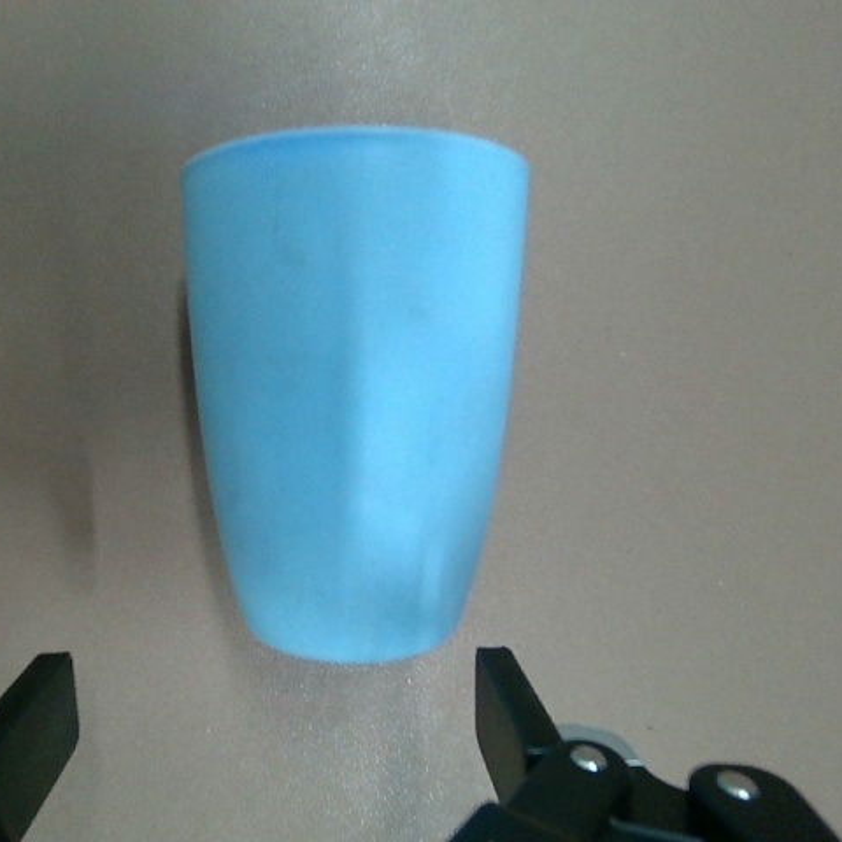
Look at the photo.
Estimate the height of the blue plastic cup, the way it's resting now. Around 7.0 centimetres
